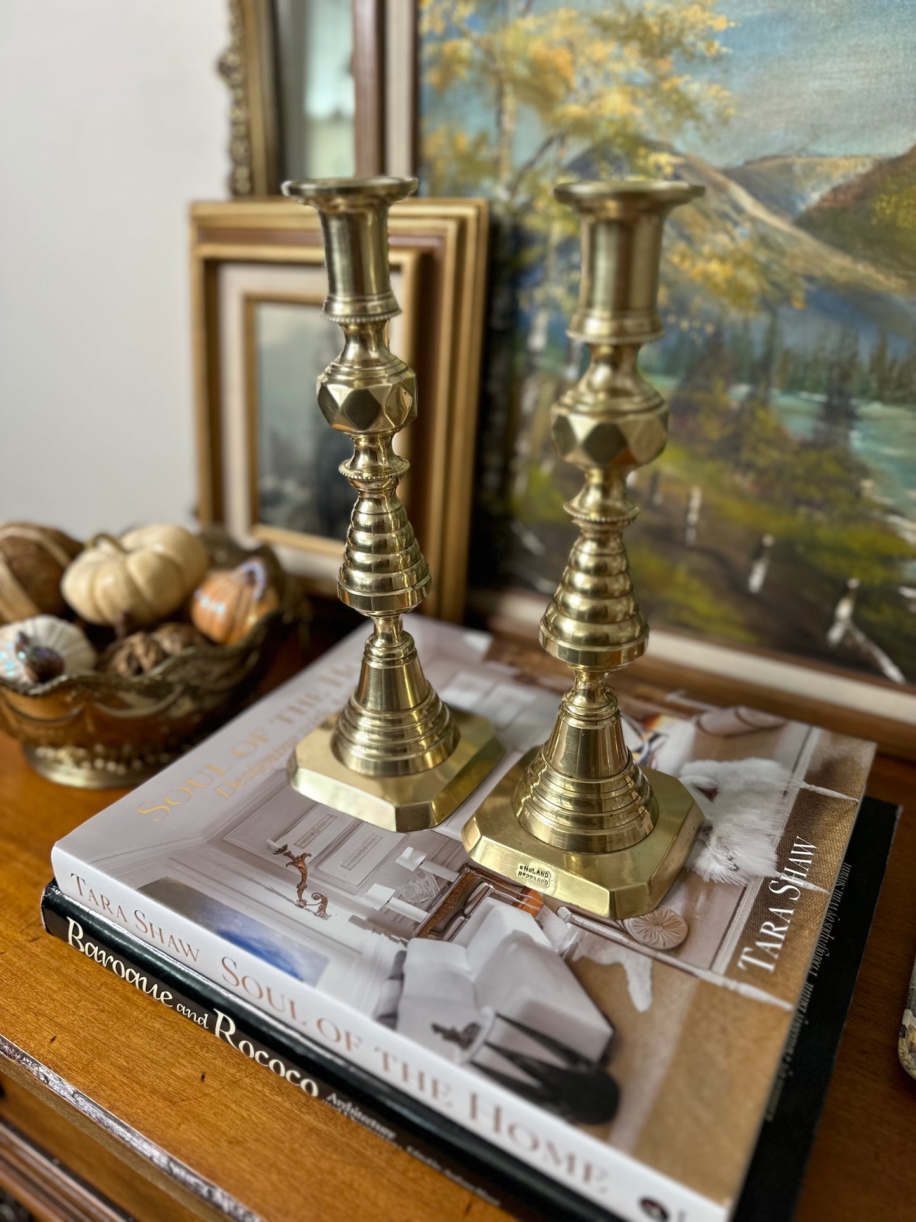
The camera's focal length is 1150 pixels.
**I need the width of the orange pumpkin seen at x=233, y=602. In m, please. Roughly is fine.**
Roughly 0.04 meters

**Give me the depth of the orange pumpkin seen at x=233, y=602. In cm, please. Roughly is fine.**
Roughly 53 centimeters

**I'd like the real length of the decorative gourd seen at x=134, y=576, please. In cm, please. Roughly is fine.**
Roughly 7 centimeters

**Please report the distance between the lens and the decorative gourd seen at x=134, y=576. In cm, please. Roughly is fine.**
Roughly 53 centimeters

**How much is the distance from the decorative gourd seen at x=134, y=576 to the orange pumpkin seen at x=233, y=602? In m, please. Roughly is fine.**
Roughly 0.05 meters

